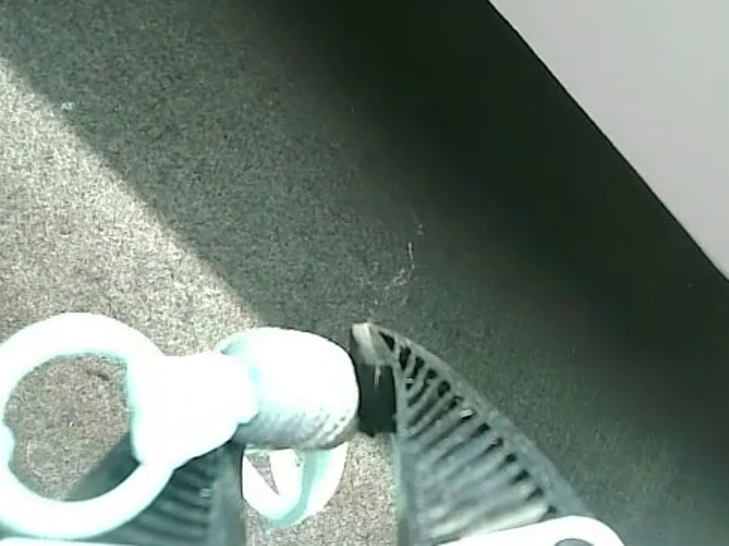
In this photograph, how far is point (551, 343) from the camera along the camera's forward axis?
0.289 meters

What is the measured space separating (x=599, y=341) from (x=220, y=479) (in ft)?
0.781

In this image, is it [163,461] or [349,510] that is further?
[349,510]

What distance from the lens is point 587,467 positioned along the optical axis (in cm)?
28.8

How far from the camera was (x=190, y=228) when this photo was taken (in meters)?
0.243

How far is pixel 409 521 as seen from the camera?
0.086 meters

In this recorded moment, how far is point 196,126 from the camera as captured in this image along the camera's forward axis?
24.9 cm

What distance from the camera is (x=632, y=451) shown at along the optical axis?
296mm

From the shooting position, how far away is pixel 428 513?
0.287 feet

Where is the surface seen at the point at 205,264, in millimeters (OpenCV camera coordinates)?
(-57, -3, 244)

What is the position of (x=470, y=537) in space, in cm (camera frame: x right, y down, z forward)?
(1.3, 3.2, 8.4)

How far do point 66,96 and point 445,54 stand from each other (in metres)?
0.151

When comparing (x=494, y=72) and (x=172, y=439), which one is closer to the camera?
(x=172, y=439)

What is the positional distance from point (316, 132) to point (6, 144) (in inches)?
4.22

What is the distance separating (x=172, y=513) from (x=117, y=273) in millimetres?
161

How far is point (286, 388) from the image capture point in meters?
0.105

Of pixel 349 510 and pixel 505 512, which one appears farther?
pixel 349 510

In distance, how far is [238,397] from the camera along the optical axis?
0.320 feet

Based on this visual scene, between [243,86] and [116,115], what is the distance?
0.155 ft

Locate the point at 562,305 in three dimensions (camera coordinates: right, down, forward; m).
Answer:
(0.086, 0.014, 0.293)

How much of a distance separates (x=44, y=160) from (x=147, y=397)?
0.170 metres
